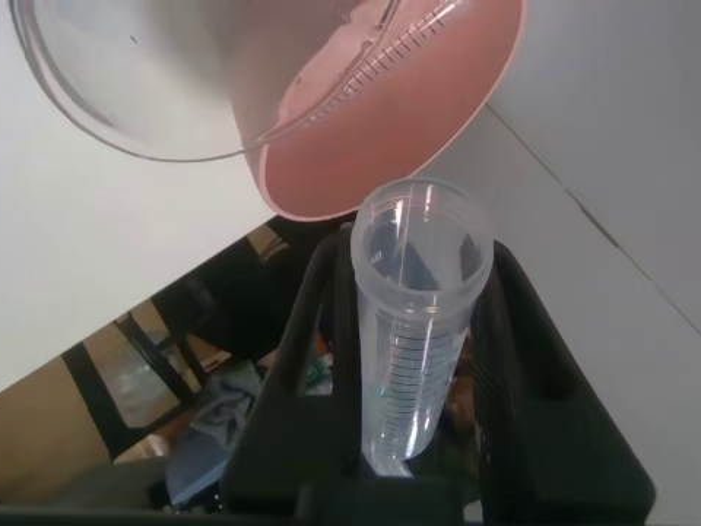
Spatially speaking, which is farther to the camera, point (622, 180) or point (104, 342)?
point (104, 342)

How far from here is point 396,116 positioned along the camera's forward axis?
11.33 inches

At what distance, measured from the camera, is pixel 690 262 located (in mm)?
329

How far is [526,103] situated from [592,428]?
36.6 cm

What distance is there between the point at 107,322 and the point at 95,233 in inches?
4.51

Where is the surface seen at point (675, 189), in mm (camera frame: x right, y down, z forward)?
(216, -49, 303)

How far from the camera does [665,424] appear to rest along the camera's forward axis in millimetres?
437

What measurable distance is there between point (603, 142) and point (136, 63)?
303 mm

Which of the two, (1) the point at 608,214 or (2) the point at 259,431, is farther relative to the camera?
(1) the point at 608,214

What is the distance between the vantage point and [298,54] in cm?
16.1

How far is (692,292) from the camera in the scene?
1.127 feet

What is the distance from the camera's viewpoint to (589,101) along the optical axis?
325 mm

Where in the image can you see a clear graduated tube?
(390,53)

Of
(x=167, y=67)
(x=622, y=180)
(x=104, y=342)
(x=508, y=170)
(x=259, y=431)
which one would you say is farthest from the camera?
(x=104, y=342)

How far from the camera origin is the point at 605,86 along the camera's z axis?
304 mm

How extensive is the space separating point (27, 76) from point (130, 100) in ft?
0.139

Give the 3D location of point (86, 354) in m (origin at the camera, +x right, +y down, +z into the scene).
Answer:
(-0.457, 0.159, 0.839)

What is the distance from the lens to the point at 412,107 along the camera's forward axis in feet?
0.935
